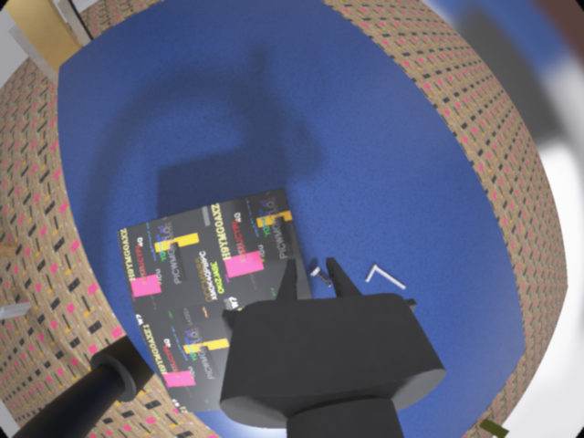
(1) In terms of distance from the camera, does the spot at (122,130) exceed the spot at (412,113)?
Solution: No
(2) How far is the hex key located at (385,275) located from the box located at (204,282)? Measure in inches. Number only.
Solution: 9.4
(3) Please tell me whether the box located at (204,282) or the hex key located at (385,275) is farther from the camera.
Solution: hex key
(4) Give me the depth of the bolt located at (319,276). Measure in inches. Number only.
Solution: 10.6
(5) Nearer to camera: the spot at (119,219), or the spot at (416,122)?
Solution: spot at (119,219)
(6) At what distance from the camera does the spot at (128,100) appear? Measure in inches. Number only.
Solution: 10.7
